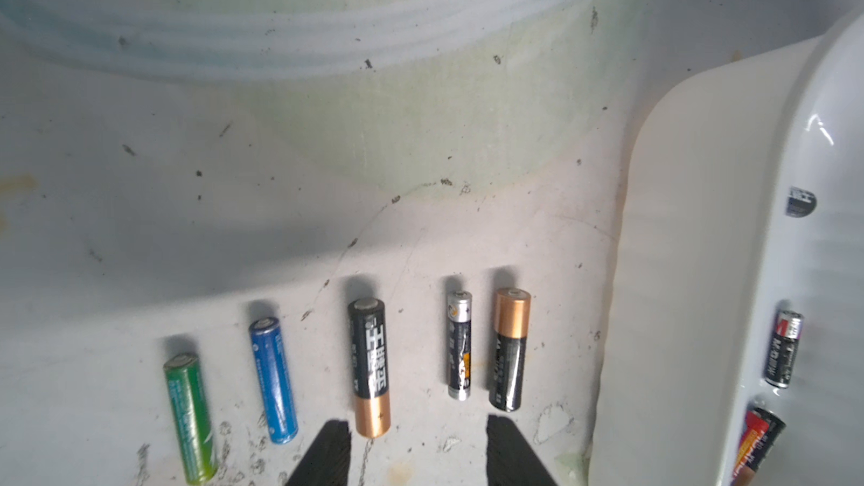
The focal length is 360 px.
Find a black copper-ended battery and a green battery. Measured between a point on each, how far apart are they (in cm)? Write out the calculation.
Black copper-ended battery: at (366, 311), depth: about 13.1 cm
Green battery: at (182, 374), depth: about 12.1 cm
Gap in the image plane: about 6.2 cm
Depth gap = 13.1 - 12.1 = 1.0 cm
Distance = sqrt(gap in the image plane^2 + depth gap^2) = sqrt(6.2^2 + 1.0^2) = 6.3 cm
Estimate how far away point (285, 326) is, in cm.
13.6
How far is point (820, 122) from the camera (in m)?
0.190
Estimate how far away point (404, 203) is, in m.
0.140
